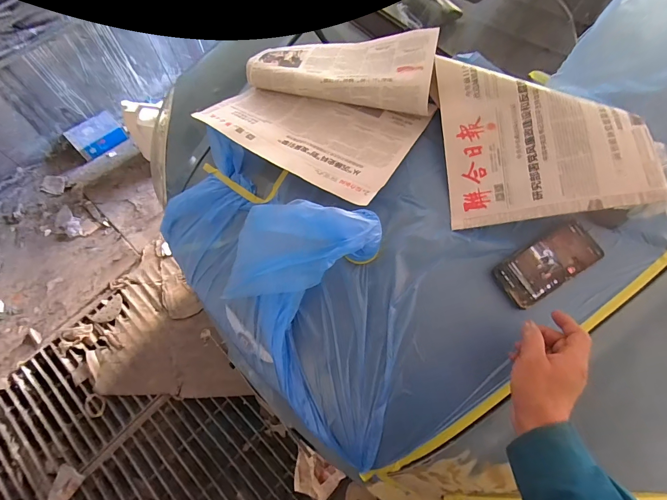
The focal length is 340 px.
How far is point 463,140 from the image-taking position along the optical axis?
58.1 centimetres

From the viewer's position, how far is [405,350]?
0.535 meters

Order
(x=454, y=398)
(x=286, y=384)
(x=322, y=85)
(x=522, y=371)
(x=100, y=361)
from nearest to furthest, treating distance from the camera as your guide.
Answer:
(x=522, y=371), (x=454, y=398), (x=286, y=384), (x=322, y=85), (x=100, y=361)

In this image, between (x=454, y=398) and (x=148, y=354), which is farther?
(x=148, y=354)

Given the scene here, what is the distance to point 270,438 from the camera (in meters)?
1.277

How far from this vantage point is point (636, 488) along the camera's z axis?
19.10 inches

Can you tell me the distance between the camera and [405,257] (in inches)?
21.77

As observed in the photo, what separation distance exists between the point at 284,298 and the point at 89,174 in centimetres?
186.1

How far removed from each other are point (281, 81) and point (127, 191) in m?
1.508

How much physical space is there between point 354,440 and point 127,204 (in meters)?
1.737

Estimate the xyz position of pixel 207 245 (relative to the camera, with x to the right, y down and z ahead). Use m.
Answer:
(-0.248, -0.009, 0.673)

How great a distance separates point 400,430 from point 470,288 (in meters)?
0.248

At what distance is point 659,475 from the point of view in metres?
0.476

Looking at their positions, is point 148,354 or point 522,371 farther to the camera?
point 148,354

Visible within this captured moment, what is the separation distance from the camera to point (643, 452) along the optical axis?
0.490 metres

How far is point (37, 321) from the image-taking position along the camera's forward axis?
4.982ft

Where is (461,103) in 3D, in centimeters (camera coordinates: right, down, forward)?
(21.9, -25.1, 58.5)

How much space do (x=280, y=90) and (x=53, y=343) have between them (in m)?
1.510

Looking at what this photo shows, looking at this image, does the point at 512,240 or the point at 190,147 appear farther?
the point at 190,147

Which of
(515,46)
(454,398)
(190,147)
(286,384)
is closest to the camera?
(454,398)

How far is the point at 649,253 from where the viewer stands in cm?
53.7

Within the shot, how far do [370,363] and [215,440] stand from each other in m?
1.061

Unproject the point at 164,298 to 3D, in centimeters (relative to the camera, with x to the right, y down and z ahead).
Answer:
(-75.6, 21.5, 153.2)
